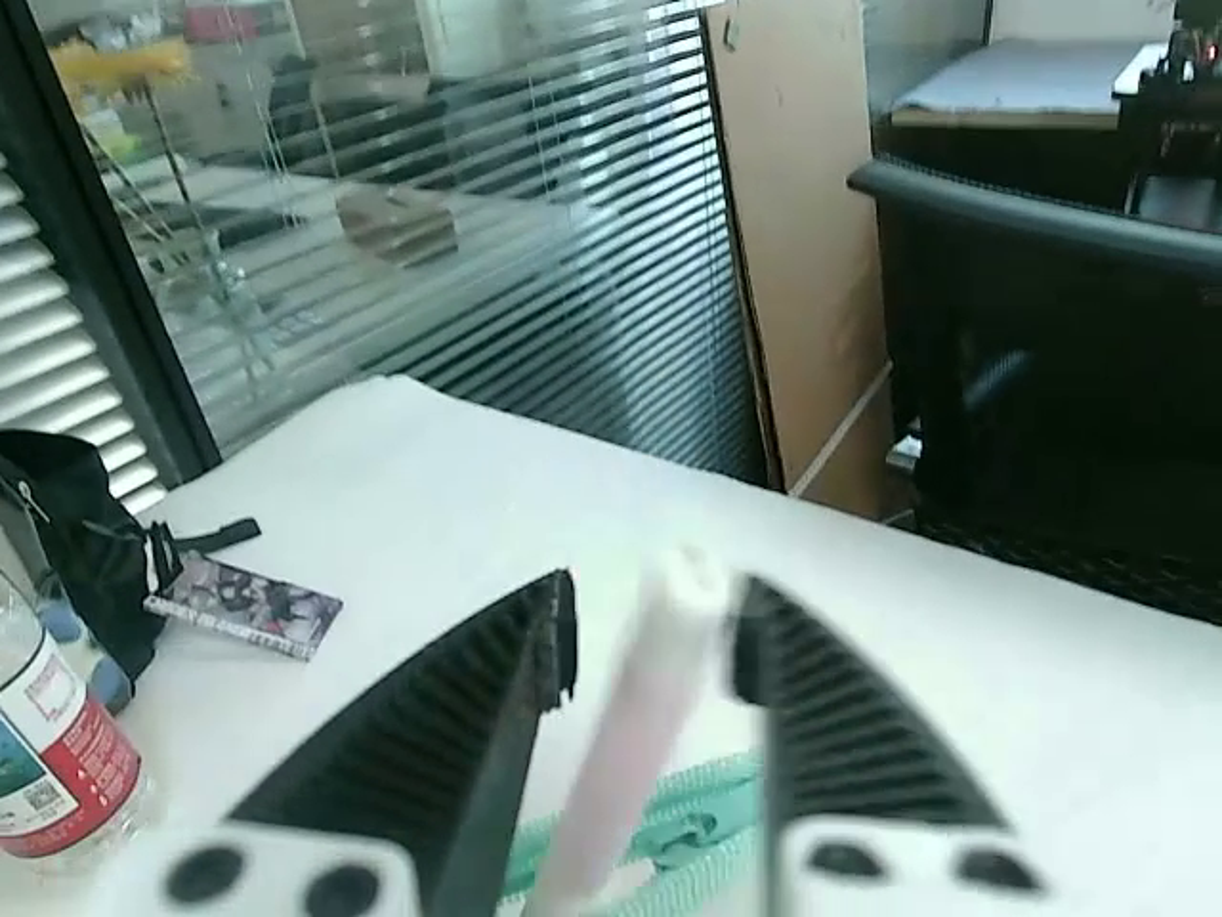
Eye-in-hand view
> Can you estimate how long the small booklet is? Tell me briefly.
About 9.7 centimetres, I think.
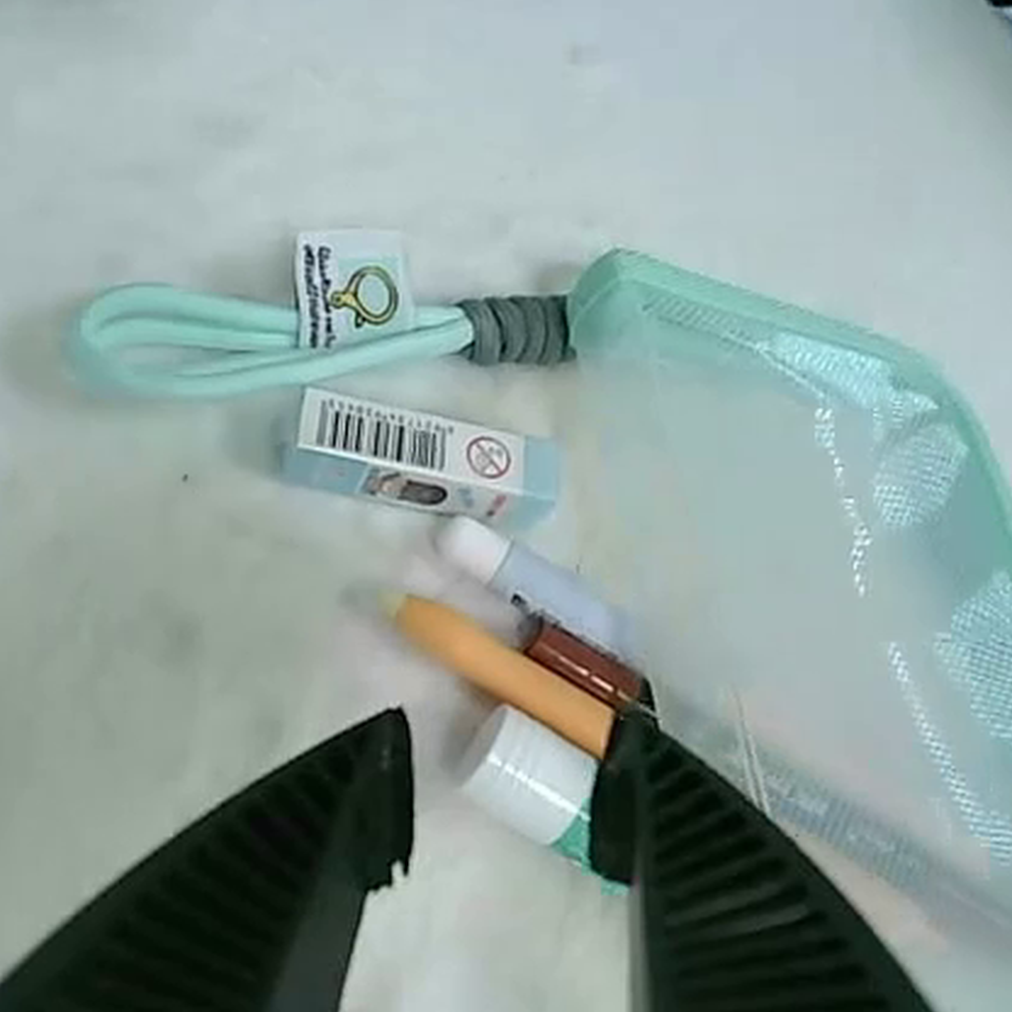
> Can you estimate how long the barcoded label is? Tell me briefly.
About 5.7 centimetres, I think.
